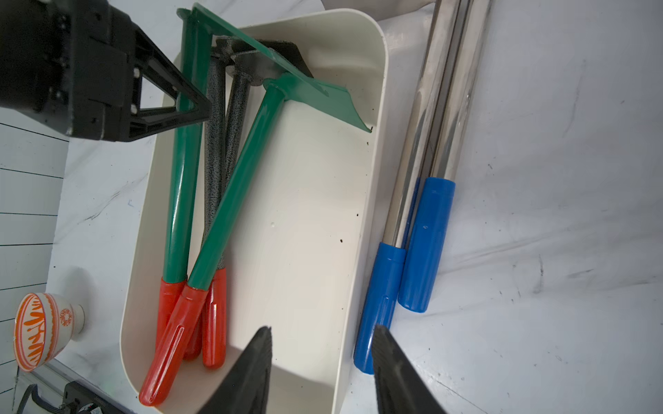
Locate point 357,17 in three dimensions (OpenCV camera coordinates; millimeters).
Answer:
(28, -141, 185)

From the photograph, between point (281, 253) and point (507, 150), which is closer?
point (507, 150)

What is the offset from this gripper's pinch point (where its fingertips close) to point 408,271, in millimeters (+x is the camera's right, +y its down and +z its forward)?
(75, 3, 111)

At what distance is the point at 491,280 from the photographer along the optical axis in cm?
20.2

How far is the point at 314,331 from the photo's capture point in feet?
0.819

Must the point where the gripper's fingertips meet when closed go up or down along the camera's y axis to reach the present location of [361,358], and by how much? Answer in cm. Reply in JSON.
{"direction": "down", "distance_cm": 7.8}

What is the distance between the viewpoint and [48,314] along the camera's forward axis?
14.47 inches

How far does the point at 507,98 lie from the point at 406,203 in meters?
0.127

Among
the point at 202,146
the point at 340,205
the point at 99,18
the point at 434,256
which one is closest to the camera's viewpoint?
the point at 99,18

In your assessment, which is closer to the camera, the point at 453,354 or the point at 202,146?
the point at 453,354

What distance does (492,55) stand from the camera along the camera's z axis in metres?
0.219

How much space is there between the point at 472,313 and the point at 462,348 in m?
0.030

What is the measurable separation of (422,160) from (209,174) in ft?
0.766

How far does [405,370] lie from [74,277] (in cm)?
62.3

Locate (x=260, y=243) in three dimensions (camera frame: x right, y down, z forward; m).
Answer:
(-0.077, 0.041, 0.286)

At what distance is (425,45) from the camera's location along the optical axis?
0.244 meters

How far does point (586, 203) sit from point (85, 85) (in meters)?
0.343

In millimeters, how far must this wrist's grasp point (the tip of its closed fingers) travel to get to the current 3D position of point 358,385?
182

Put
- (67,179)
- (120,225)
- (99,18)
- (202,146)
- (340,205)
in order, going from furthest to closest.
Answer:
(67,179)
(120,225)
(202,146)
(340,205)
(99,18)

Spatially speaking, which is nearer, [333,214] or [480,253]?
[480,253]

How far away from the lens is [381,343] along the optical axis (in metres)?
0.085

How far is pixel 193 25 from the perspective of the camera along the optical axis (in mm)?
208

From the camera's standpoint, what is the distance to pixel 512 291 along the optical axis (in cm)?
19.5

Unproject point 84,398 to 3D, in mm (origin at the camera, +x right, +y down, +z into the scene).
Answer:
(-386, 290, 376)

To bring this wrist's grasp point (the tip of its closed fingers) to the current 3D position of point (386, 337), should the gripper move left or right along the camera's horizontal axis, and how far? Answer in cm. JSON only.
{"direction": "right", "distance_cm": 2.2}

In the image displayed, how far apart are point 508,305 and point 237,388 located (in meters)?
0.226

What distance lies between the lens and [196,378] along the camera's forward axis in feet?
0.857
